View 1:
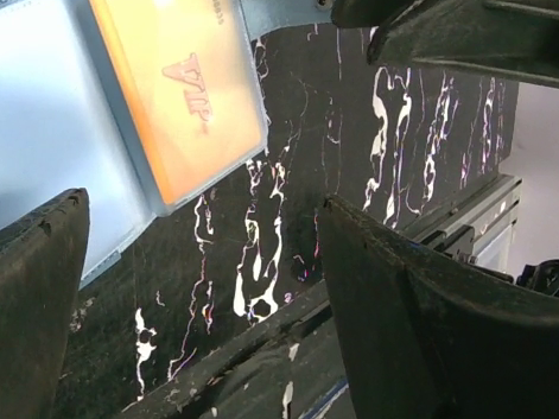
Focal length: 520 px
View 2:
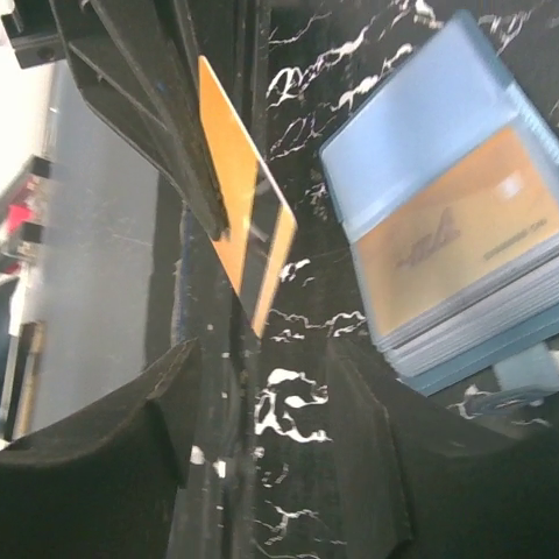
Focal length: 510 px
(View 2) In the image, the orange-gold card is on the right.
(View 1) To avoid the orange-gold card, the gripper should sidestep right.
